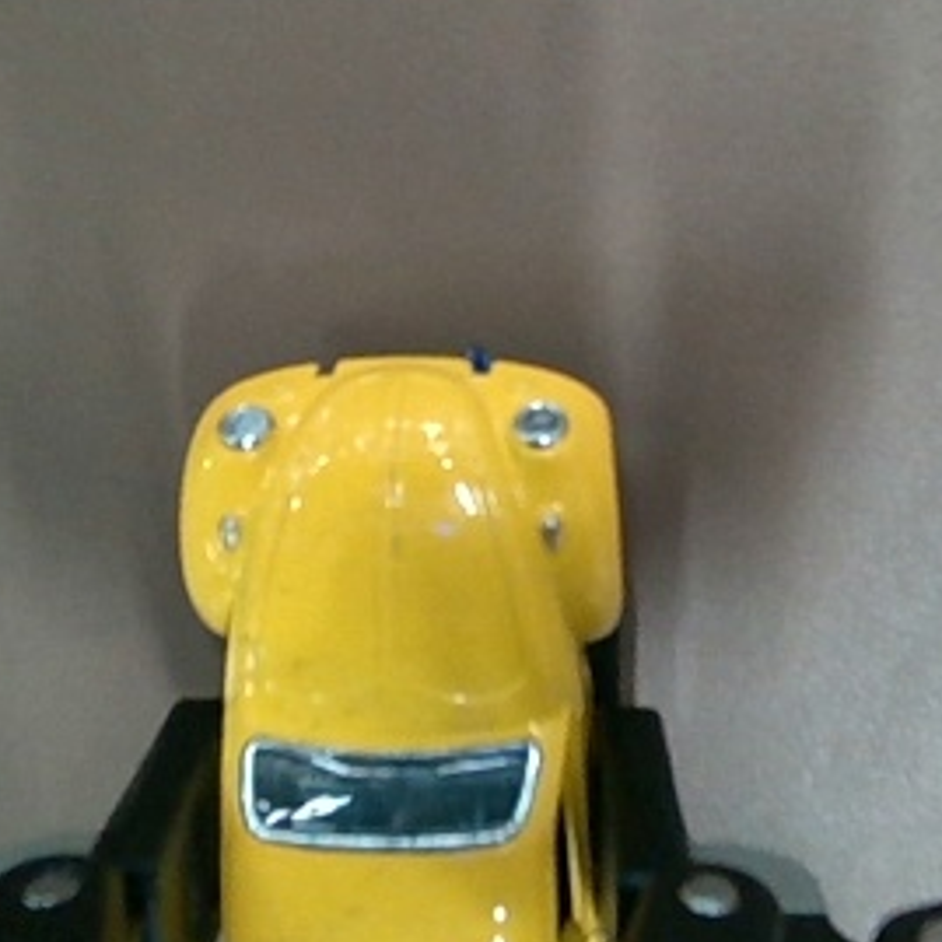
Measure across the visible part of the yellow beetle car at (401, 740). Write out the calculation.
Actual size ≈ 3.6 cm
Opposite edges: (224, 746), (585, 735)
Size in pixels = √((585 - 224)² + (746 - 735)²) = 361 px
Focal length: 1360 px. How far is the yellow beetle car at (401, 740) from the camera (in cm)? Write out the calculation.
Depth = focal length × actual size / size in pixels = 1360 × 3.6 / 361 = 13.6 cm
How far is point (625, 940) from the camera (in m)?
0.119
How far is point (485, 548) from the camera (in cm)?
13.4
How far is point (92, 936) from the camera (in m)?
0.109
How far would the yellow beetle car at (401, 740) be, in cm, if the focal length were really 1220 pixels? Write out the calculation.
Depth = focal length × actual size / size in pixels = 1220 × 3.6 / 361 = 12.2 cm
